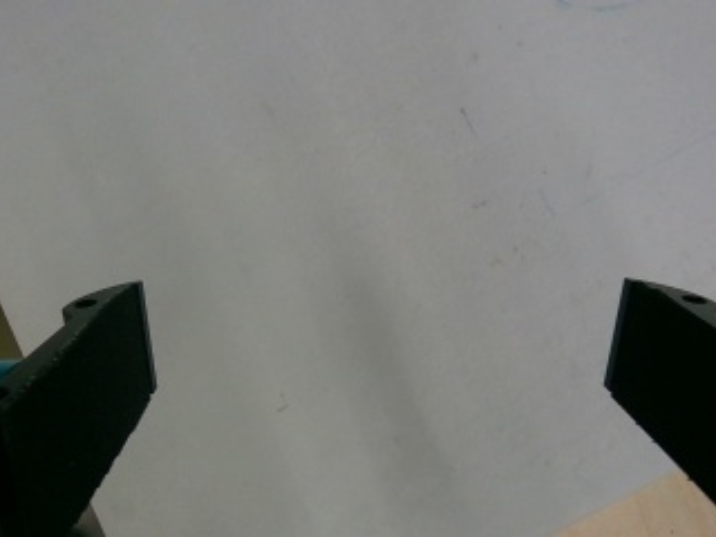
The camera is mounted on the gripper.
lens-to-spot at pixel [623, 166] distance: 0.231 meters
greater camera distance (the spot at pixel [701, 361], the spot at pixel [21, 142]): The spot at pixel [21, 142]
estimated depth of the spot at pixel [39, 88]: 0.230 meters
